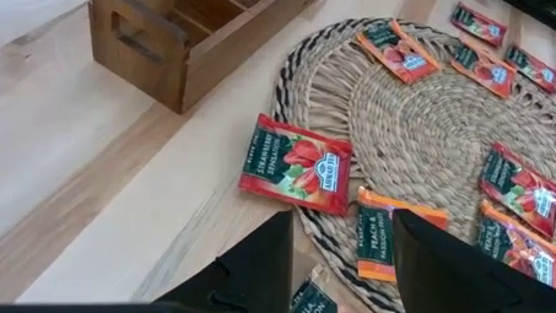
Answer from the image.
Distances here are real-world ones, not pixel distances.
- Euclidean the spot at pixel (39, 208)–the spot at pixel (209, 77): 5 inches.
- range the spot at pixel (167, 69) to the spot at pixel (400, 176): 7 inches.
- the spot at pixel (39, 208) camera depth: 9 inches.
